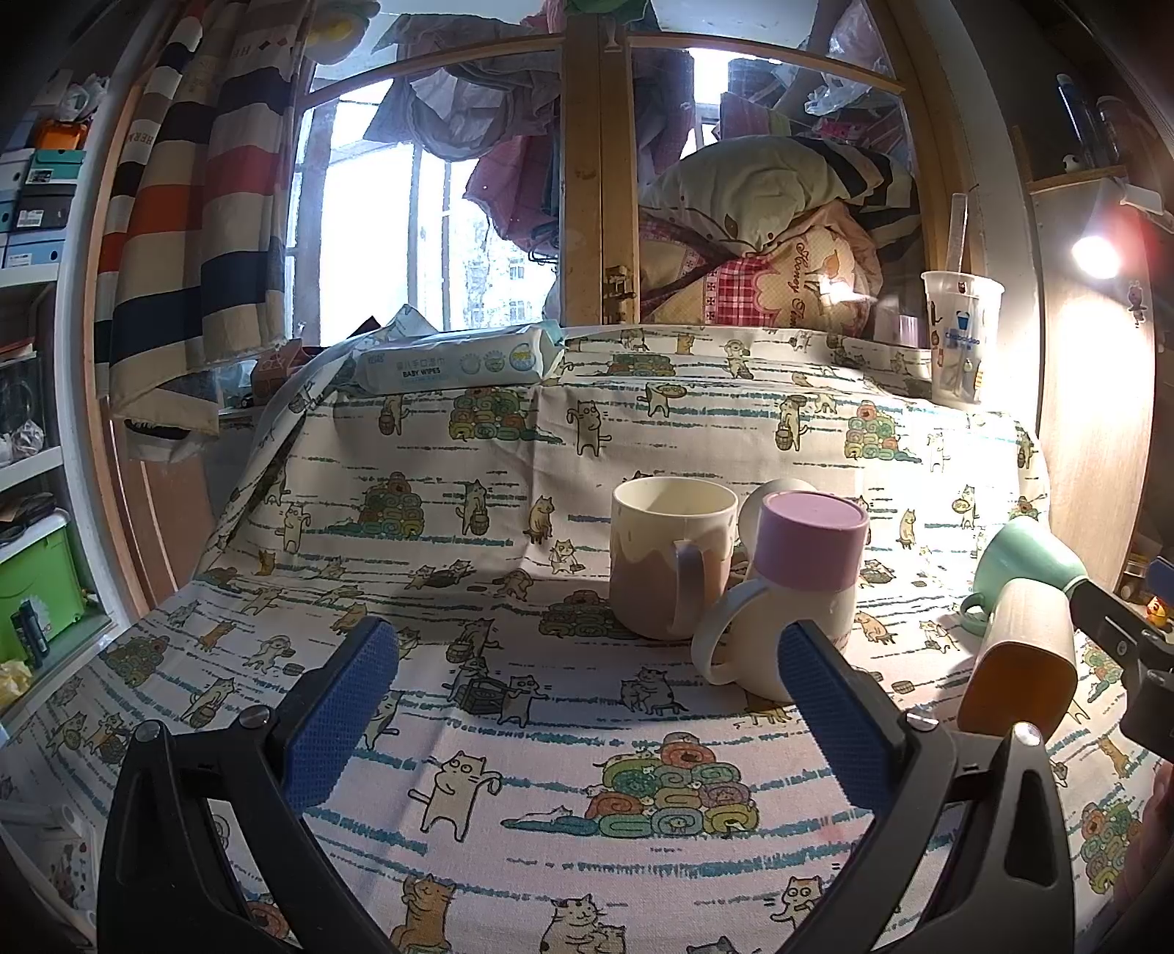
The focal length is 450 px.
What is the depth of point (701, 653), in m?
0.221
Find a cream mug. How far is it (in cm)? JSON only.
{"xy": [670, 525], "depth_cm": 25.4}
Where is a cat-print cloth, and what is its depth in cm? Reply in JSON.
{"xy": [548, 776], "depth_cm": 18.0}
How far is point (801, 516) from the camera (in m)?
0.210
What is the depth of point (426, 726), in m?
0.205
